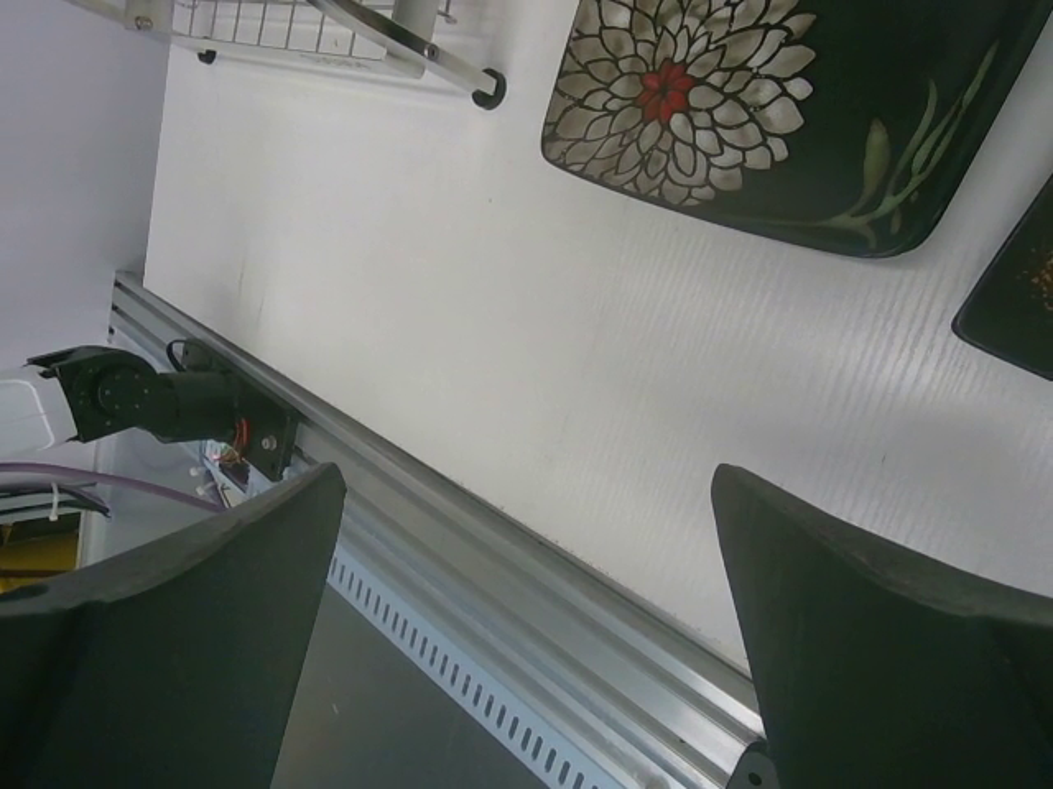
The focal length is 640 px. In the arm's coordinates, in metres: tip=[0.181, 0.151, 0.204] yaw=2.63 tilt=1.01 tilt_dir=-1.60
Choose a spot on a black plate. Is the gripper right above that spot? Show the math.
Black plate: pixel (774, 115)
Going straight down, the gripper lands at: (772, 428)
Gap right in the image ≈ 0.007 m
Gap up in the image ≈ 0.140 m
Image right, in the arm's axes = (cos(yaw), sin(yaw)) = (cos(2.63), sin(2.63)) = (-0.872, 0.490)
Image up, in the arm's axes = (-sin(yaw), cos(yaw)) = (-0.490, -0.872)
Move = gap right · image right + gap up · image up = 0.007 · (-0.872, 0.490) + 0.140 · (-0.490, -0.872) = (-0.075, -0.119) m
Target = tip + move = (0.181, 0.151) + (-0.075, -0.119) = (0.106, 0.032) m
Length of the move = √((-0.075)² + (-0.119)²) = 0.141 m
Lined up (within 0.02 m)? 0.141 ≥ 0.02, so no
